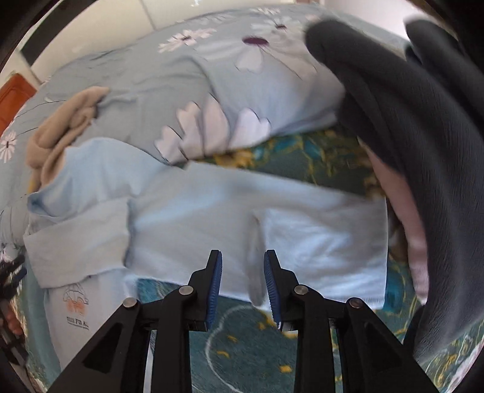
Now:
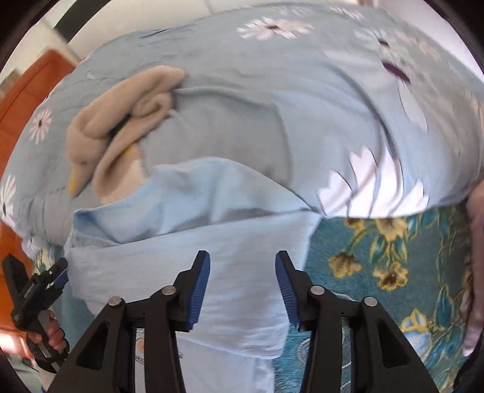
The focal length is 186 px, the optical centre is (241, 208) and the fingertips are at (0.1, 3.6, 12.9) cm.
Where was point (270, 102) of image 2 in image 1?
[135, 96]
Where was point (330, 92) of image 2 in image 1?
[177, 75]
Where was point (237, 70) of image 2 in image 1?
[133, 81]
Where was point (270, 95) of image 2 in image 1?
[138, 92]
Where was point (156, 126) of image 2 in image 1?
[81, 132]
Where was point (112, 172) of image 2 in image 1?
[53, 169]
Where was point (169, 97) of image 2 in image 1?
[93, 109]
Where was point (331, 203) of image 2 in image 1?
[167, 149]
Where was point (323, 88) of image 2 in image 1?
[174, 75]
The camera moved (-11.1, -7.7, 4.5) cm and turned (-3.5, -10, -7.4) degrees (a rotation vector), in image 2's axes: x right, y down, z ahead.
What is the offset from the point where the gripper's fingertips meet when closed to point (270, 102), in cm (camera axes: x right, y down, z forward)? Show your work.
In image 1: (135, 96)
Lens distortion: too large to triangulate
Depth by eye ≈ 14.9 cm
Right of the camera ≈ 2.7 cm
Down from the camera ≈ -9.8 cm
Offset = (right, down, depth) - fingertips = (2.7, -9.8, 14.9) - (0.1, 3.6, 12.9) = (2.6, -13.4, 2.0) cm
Between the fingers? no
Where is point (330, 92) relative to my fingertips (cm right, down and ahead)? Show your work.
In image 1: (177, 75)
Lens distortion: too large to triangulate
Depth by eye ≈ 13.4 cm
Right of the camera ≈ 8.3 cm
Down from the camera ≈ -10.8 cm
Offset = (right, down, depth) - fingertips = (8.3, -10.8, 13.4) - (0.1, 3.6, 12.9) = (8.2, -14.4, 0.5) cm
Between the fingers? no
